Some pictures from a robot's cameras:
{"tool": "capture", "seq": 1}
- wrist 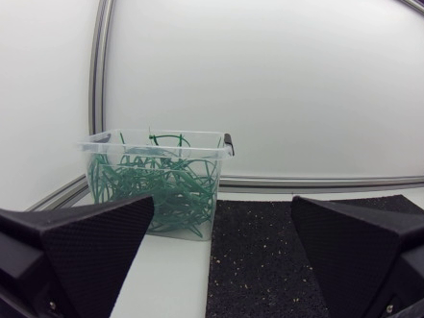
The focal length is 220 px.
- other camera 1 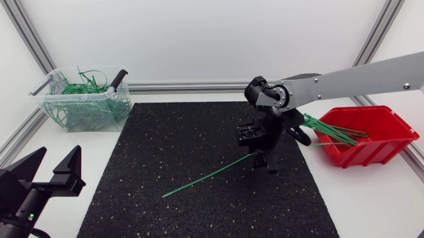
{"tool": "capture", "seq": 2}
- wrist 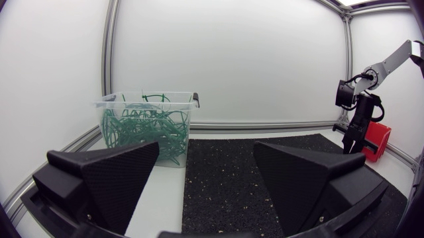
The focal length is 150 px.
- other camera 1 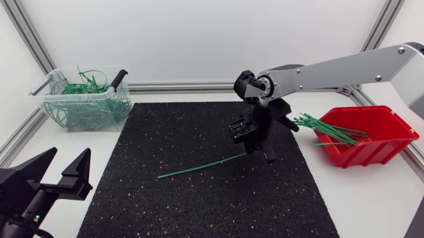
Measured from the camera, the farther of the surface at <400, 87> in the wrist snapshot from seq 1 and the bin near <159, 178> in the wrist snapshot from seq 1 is the surface at <400, 87> in the wrist snapshot from seq 1.
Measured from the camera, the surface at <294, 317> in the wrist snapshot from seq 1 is 20 centimeters away.
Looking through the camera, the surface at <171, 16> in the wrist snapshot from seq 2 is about 53 centimeters away.
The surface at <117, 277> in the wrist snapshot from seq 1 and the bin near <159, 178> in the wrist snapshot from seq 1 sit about 26 centimeters from each other.
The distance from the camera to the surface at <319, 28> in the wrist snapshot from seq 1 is 52 centimeters.
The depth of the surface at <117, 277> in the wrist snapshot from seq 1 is 8 centimeters.
